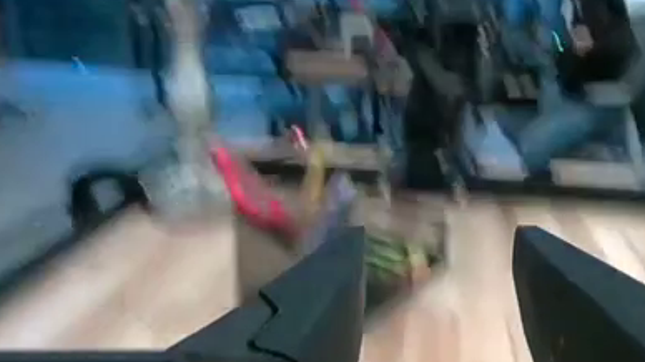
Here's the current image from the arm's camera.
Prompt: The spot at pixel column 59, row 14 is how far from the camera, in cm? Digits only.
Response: 414.2

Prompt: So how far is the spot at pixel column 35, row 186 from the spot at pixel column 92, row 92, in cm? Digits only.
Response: 157.4

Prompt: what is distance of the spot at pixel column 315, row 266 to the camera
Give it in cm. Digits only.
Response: 8.6

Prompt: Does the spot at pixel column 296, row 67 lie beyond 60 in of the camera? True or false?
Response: True.

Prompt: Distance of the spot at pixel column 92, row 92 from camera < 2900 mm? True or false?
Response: False.

